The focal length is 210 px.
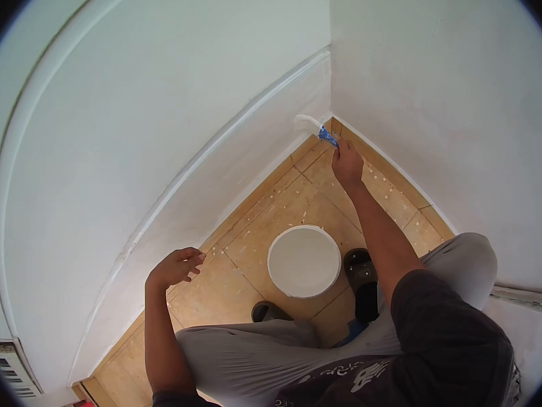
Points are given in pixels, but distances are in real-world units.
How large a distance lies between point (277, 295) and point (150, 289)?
1.508 ft

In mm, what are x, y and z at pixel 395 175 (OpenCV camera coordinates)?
(446, -104, 650)

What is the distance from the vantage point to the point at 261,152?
55.6 centimetres

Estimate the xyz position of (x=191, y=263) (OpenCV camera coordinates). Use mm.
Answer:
(-166, 122, 398)

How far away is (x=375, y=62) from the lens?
0.323 m

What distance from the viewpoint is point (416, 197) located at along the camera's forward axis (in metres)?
0.613

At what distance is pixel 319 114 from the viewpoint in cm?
61.7

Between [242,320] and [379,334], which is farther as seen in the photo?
[242,320]

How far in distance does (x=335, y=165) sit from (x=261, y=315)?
540 mm

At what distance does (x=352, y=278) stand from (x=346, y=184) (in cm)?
31.0

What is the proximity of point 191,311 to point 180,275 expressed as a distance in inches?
19.77

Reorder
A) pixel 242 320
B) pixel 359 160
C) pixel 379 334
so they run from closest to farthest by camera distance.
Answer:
pixel 379 334 < pixel 359 160 < pixel 242 320

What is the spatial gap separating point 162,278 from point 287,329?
15.19 inches

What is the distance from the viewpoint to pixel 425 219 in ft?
1.983

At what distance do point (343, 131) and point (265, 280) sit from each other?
590mm

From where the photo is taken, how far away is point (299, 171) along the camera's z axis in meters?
0.735

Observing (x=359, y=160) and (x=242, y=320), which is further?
(x=242, y=320)

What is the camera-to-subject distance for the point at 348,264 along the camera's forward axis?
24.67 inches

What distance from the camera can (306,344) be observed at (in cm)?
51.8

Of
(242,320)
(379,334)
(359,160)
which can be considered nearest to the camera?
(379,334)

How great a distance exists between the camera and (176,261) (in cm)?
37.1

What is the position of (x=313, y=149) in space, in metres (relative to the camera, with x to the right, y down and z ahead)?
(0.158, -0.201, 0.750)
